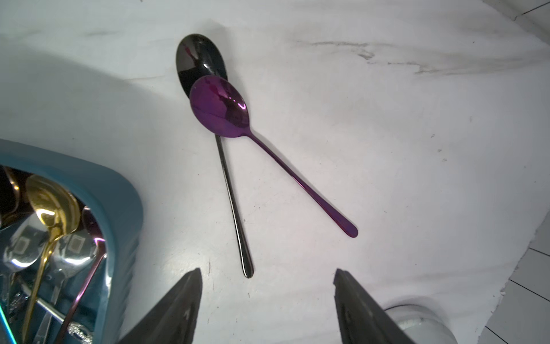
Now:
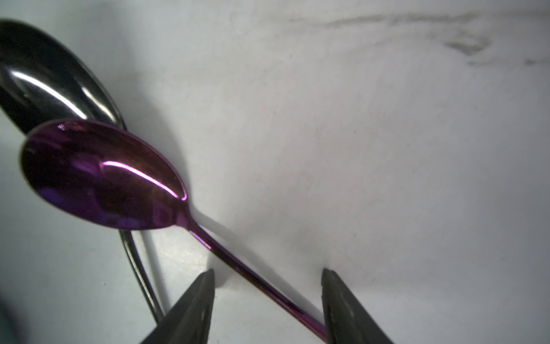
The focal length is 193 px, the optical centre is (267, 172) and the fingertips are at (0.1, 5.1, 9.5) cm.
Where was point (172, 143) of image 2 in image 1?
[244, 93]
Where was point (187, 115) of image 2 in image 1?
[251, 80]
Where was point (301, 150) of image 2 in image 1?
[301, 98]
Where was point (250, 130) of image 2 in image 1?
[279, 88]
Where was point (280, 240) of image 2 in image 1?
[293, 144]
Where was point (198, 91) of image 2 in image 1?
[256, 69]
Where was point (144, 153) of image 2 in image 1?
[235, 95]
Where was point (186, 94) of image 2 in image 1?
[251, 70]
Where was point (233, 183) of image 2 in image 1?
[271, 114]
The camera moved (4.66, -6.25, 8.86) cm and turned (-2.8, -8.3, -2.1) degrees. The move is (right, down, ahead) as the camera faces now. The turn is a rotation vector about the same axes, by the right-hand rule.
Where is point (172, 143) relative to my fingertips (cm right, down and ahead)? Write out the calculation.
Same point in image 1: (244, 93)
Lens distortion: small
Corrected for the turn = (244, 93) rotated by (2.8, 8.3, 2.1) degrees = (275, 82)
Parallax in x = 275 − 172 = 103 px
Pixels from centre = 275 − 267 = 8 px
Depth = (focal length × move right − pixels from centre × move ahead) / parallax = (193 × 4.66 − 8 × 8.86) / 103 = (899.38 − 70.88) / 103 = 828.5 / 103 = 8.0 cm
Right of the camera = (x − centre x) × depth / focal length = (172 − 267) × 8.0 / 193 = -3.9 cm
Down from the camera = (y − centre y) × depth / focal length = (143 − 172) × 8.0 / 193 = -1.2 cm
From the fingertips = (right, down, depth) − fingertips = (-3.9, -1.2, 8.0) − (0.1, 5.1, 9.5) = (-4.0, -6.3, -1.5) cm
Would closing now pinch that exact spot? no
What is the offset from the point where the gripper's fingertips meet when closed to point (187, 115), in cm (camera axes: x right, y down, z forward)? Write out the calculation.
Same point in image 1: (251, 80)
Lens distortion: small
Corrected for the turn = (251, 80) rotated by (2.8, 8.3, 2.1) degrees = (283, 68)
Parallax in x = 283 − 187 = 96 px
Pixels from centre = 283 − 267 = 16 px
Depth = (focal length × move right − pixels from centre × move ahead) / parallax = (193 × 4.66 − 16 × 8.86) / 96 = (899.38 − 141.76) / 96 = 757.62 / 96 = 7.9 cm
Right of the camera = (x − centre x) × depth / focal length = (187 − 267) × 7.9 / 193 = -3.3 cm
Down from the camera = (y − centre y) × depth / focal length = (115 − 172) × 7.9 / 193 = -2.3 cm
From the fingertips = (right, down, depth) − fingertips = (-3.3, -2.3, 7.9) − (0.1, 5.1, 9.5) = (-3.4, -7.4, -1.6) cm
Would closing now pinch that exact spot? no
